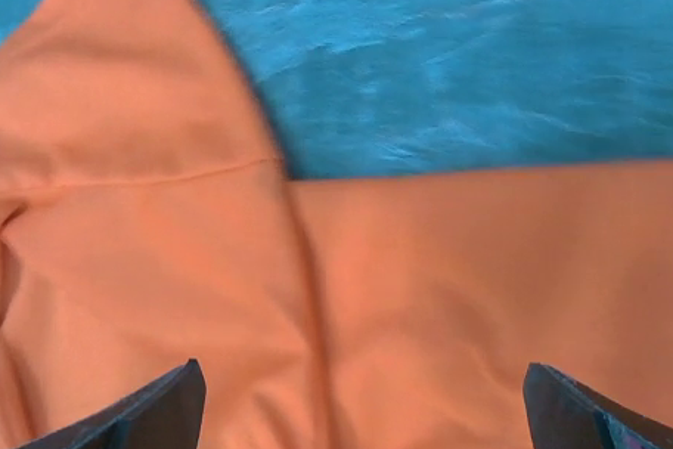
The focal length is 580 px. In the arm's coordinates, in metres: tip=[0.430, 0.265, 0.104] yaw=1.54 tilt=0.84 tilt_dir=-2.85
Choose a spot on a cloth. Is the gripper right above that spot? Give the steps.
Cloth: pixel (365, 319)
Spot straight below the gripper: (435, 333)
Gap right in the picture ~ -0.030 m
Gap up in the picture ~ 0.004 m
Picture right, in the arm's axes = (cos(yaw), sin(yaw)) = (cos(1.54), sin(1.54)) = (0.031, 1.000)
Picture up, in the arm's axes = (-sin(yaw), cos(yaw)) = (-1.000, 0.031)
Move = gap right * picture right + gap up * picture up = -0.030 * (0.031, 1.000) + 0.004 * (-1.000, 0.031) = (-0.005, -0.030) m
Goal = tip + move = (0.430, 0.265) + (-0.005, -0.030) = (0.425, 0.235) m
Length of the move = sqrt((-0.005)**2 + (-0.030)**2) = 0.030 m
Lined up (within 0.02 m)? 0.030 >= 0.02, so no
